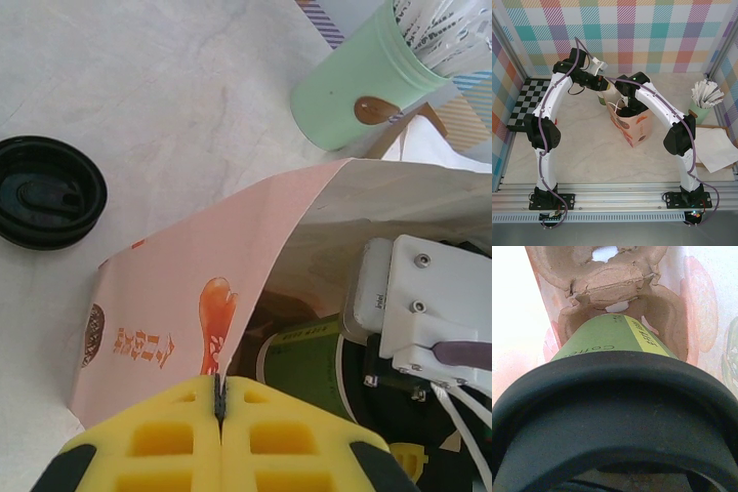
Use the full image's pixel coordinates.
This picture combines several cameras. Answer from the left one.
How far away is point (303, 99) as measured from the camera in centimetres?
50.5

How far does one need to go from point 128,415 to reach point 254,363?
244 mm

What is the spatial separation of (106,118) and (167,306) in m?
0.267

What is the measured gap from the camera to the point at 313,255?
243 millimetres

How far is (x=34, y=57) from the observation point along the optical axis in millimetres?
345

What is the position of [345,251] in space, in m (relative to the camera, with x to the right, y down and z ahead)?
(0.055, 0.003, 0.230)

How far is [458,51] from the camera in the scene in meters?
0.383

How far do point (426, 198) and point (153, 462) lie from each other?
0.161m

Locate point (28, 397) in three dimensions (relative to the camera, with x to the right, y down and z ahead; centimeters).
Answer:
(-15.4, 10.7, 27.2)

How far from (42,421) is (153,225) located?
0.182 meters

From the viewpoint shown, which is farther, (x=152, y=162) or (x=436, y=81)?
(x=436, y=81)

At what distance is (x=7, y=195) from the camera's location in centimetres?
28.2

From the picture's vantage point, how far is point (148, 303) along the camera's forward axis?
0.619ft

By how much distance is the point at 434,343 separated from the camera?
0.447 ft

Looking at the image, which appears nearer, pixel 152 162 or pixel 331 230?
pixel 331 230

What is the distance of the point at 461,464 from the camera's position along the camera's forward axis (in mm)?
168

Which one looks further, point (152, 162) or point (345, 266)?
point (152, 162)

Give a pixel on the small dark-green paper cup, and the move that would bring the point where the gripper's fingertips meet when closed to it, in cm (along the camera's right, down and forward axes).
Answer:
(301, 353), offset (4.0, 3.2, 16.3)

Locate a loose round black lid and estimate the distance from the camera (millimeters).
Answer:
[40, 190], 297 millimeters
